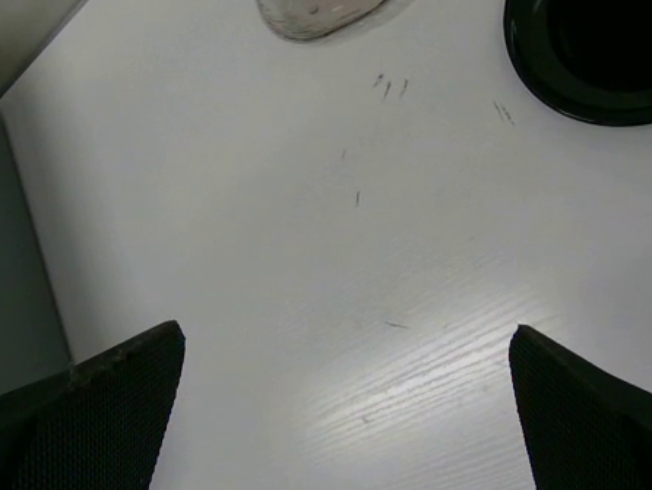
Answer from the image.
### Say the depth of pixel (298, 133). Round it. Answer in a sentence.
Measured from the camera, pixel (298, 133) is 0.46 m away.

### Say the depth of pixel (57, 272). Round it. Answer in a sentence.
Measured from the camera, pixel (57, 272) is 0.60 m away.

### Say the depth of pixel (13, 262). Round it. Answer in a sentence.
Measured from the camera, pixel (13, 262) is 0.58 m away.

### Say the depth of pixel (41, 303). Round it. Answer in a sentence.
Measured from the camera, pixel (41, 303) is 0.58 m away.

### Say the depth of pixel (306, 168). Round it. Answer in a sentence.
Measured from the camera, pixel (306, 168) is 0.45 m away.

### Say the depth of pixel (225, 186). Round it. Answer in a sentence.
Measured from the camera, pixel (225, 186) is 0.49 m away.

